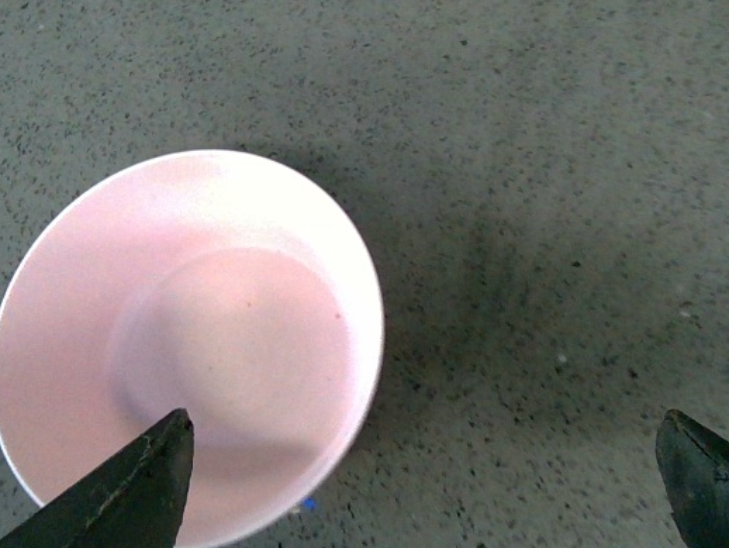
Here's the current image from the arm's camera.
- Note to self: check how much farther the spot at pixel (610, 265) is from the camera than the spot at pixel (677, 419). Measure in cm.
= 10.3
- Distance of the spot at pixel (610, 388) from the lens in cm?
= 18.2
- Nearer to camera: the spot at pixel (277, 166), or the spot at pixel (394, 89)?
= spot at pixel (277, 166)
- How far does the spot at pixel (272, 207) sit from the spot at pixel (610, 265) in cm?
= 12.0
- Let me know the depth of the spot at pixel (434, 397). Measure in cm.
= 18.7
